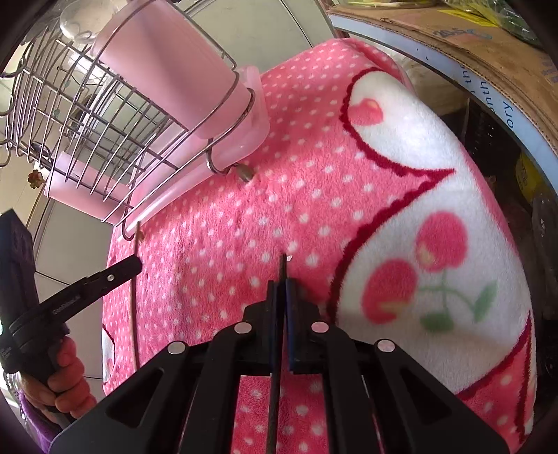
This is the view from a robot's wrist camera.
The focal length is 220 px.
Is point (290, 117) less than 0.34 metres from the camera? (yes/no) yes
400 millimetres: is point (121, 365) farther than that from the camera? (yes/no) no
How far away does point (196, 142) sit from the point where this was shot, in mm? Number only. 204
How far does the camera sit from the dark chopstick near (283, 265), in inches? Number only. 5.1
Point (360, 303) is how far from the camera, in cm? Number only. 10.1
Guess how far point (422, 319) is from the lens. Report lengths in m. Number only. 0.081
